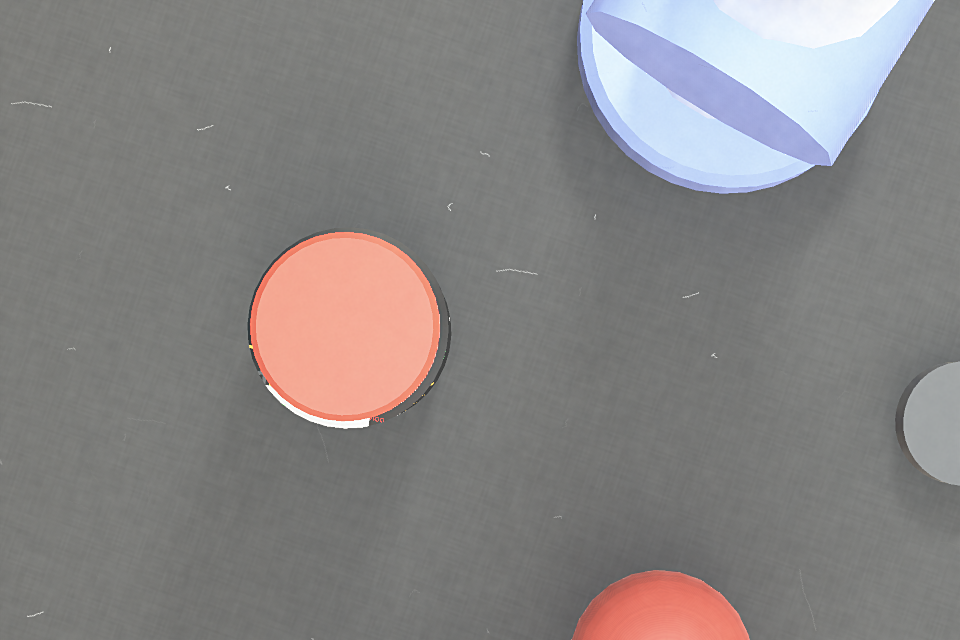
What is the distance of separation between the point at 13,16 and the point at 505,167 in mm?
189

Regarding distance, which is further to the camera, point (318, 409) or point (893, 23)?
point (318, 409)

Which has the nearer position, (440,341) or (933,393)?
(440,341)

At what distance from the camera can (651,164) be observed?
835 millimetres

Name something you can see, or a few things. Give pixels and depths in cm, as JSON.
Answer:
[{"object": "jar", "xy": [349, 328], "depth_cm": 76.1}]

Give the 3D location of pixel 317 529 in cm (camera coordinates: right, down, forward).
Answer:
(-5.9, 7.6, 85.9)

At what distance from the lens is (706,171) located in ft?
2.714

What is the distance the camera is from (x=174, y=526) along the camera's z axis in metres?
0.860

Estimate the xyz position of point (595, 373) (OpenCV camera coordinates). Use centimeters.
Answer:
(4.2, 2.0, 86.1)

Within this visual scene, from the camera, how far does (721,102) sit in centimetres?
68.9

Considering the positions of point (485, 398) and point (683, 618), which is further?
point (485, 398)

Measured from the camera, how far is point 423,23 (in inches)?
34.00

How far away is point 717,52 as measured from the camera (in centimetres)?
64.1

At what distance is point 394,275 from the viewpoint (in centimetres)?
76.2

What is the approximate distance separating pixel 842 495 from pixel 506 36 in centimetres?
20.8

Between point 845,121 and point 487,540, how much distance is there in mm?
260

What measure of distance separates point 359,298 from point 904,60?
23.6cm

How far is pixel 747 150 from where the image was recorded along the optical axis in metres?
0.827
